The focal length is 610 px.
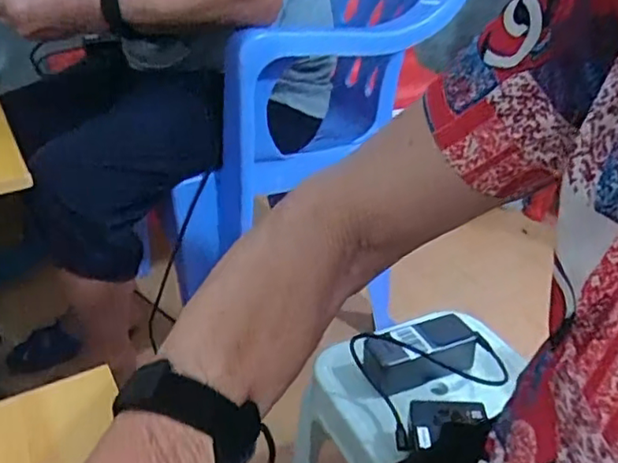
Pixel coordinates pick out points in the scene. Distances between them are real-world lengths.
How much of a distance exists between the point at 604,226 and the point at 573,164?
0.090 ft

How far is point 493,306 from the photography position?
3.912 feet

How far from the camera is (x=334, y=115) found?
1.033m

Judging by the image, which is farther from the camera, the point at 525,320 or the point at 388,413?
the point at 525,320

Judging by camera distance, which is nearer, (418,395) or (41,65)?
(418,395)

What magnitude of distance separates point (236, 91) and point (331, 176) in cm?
48.7

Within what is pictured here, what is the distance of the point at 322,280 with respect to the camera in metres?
0.321

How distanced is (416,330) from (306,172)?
0.998 ft

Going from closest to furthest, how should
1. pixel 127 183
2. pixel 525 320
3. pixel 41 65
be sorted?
1. pixel 127 183
2. pixel 41 65
3. pixel 525 320

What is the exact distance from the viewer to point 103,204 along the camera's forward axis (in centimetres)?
77.0

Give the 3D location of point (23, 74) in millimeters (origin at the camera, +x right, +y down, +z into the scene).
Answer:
(-557, -306, 1183)

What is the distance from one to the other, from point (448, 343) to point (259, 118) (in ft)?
1.232

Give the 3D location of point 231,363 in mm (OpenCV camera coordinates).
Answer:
(-35, 60, 277)

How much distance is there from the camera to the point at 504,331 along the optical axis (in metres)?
1.206

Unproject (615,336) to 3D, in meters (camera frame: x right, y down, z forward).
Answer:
(0.115, 0.040, 0.234)

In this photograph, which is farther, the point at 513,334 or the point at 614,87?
the point at 513,334

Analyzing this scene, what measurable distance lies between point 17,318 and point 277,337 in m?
1.034

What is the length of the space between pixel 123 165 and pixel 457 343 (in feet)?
1.476

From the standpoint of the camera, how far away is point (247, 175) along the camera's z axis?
85.0 cm

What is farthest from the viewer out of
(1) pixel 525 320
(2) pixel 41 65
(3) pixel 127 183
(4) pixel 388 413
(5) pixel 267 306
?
(1) pixel 525 320

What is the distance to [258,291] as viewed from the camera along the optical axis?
1.002 feet

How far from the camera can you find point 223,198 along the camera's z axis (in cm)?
85.1

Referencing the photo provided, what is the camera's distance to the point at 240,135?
2.706 ft
